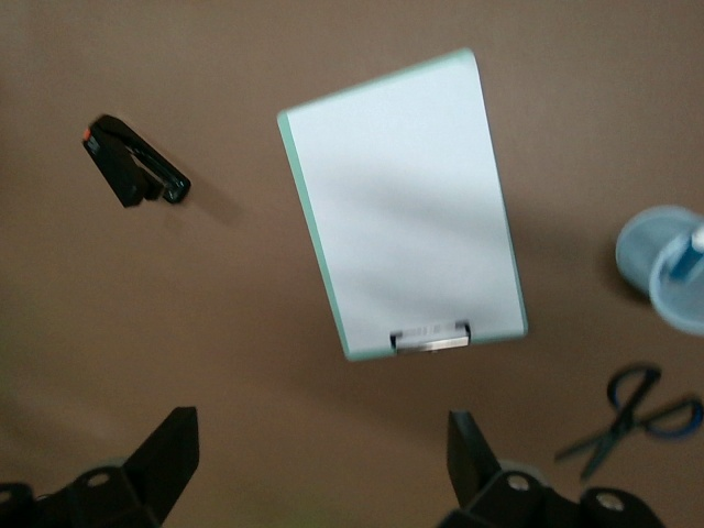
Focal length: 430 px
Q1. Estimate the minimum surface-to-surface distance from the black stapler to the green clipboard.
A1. Approximately 13 centimetres.

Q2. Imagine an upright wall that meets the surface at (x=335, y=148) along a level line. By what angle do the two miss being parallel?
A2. Approximately 90°.

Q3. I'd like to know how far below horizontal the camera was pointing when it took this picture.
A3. Approximately 69°.

